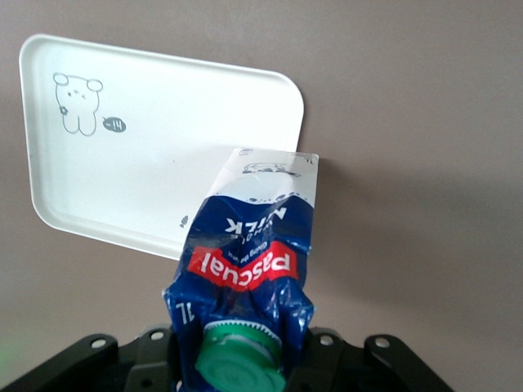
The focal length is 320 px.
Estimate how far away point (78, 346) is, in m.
0.108
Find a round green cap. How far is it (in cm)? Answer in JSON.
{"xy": [239, 359], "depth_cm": 9.9}
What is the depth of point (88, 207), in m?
0.386
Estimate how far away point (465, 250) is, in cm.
31.6
